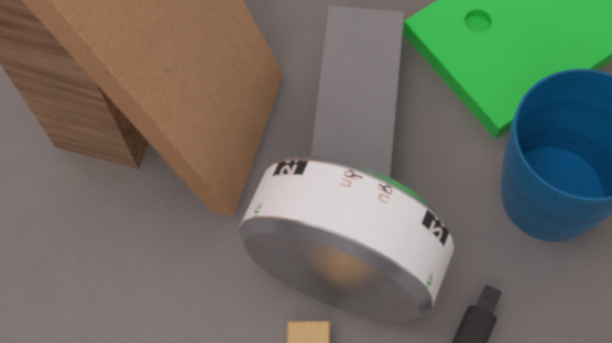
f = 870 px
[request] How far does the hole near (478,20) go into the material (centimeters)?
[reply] 0.6
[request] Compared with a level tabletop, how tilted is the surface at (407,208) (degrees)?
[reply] 29
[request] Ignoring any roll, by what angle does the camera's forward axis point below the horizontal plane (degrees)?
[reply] 65
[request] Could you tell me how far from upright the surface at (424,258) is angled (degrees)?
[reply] 38
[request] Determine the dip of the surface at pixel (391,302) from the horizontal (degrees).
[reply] 90
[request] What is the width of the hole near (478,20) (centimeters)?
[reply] 1.4
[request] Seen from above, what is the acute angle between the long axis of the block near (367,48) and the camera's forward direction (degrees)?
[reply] 10
